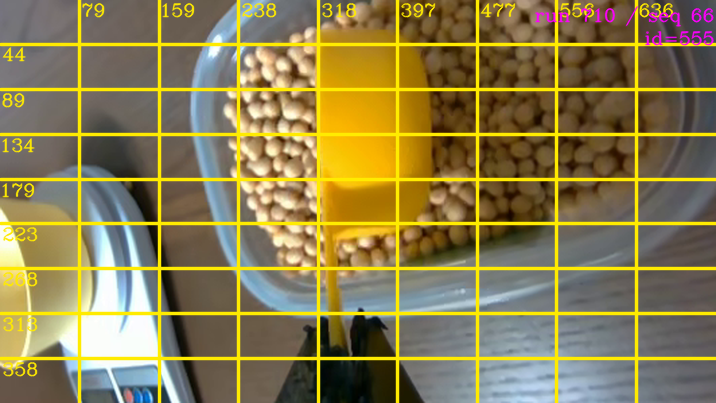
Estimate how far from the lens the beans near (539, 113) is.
137 mm
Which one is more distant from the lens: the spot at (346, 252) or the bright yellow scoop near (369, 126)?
the spot at (346, 252)
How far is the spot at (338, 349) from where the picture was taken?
86 mm
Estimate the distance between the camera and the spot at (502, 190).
140 mm
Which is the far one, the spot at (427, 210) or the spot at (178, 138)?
the spot at (178, 138)
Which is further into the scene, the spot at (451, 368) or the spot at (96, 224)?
the spot at (96, 224)
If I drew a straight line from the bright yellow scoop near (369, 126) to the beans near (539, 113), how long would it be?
58 mm
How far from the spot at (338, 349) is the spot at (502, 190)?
80 mm
